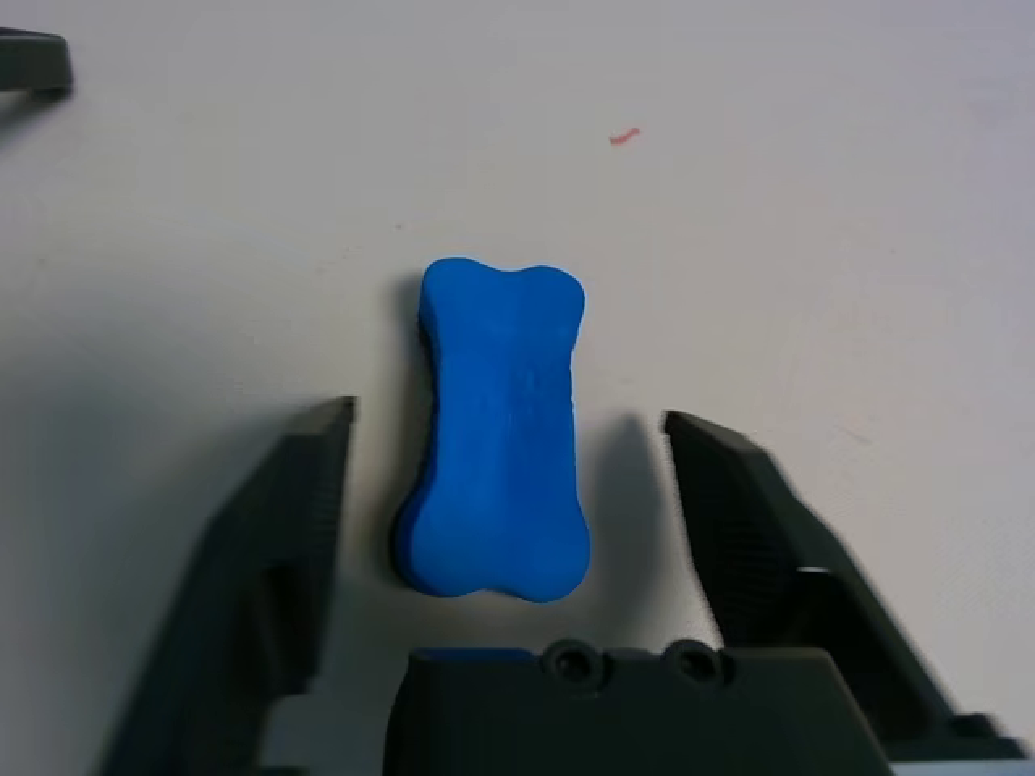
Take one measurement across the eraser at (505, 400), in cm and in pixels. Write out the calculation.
Real size ~ 6.7 cm
Edge pixels: (487, 591), (518, 270)
Size in pixels = sqrt((518 - 487)**2 + (591 - 270)**2) = 322 px
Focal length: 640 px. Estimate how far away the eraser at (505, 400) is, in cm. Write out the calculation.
Depth = focal length * real size / size in pixels = 640 * 6.7 / 322 = 13.3 cm
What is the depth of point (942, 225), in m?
0.177
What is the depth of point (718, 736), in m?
0.059
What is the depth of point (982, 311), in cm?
17.2
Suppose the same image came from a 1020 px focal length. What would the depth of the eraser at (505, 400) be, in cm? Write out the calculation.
Depth = focal length * real size / size in pixels = 1020 * 6.7 / 322 = 21.2 cm
